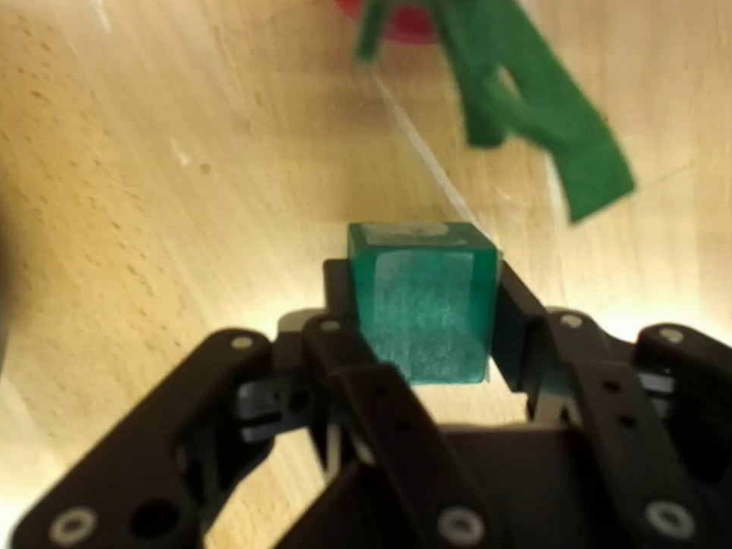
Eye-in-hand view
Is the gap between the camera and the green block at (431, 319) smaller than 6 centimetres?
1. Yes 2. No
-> 2.
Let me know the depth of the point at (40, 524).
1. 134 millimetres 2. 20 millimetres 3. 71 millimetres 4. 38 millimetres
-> 3.
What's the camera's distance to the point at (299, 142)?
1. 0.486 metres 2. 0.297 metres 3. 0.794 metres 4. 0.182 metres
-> 4.
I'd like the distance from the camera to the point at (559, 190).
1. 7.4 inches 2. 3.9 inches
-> 1.
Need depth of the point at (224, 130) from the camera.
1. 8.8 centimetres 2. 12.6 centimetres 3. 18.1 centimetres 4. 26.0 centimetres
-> 3.
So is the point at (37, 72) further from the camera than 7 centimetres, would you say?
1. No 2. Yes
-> 2.
